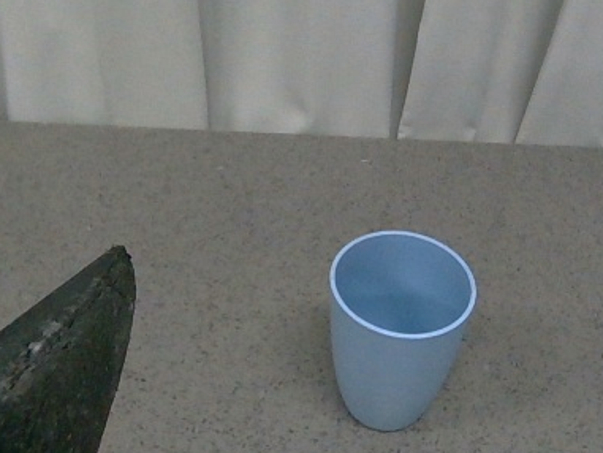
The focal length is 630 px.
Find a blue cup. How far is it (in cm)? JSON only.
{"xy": [404, 289], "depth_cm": 39.2}
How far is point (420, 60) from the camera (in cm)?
61.5
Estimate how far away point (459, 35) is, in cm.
60.1
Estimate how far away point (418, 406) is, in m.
0.360
